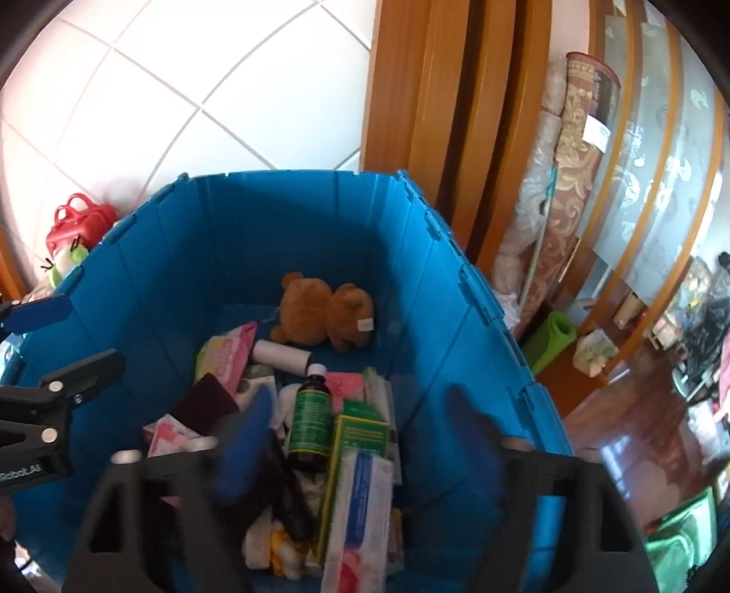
In this image, which is closer: the point at (476, 99) or the point at (197, 174)? The point at (476, 99)
Report the depth value at the point at (162, 269). I need it in centimeters. About 33cm
the depth at the point at (322, 255), in centimeters? About 52cm
Depth to the point at (231, 108), please. I need it in centimeters. About 52cm
Is the point at (330, 490) in front of the point at (587, 277), as seen from the camera? Answer yes or no. Yes
What's the straight distance from the point at (476, 99) over to the point at (162, 269), in centimeters? About 76cm
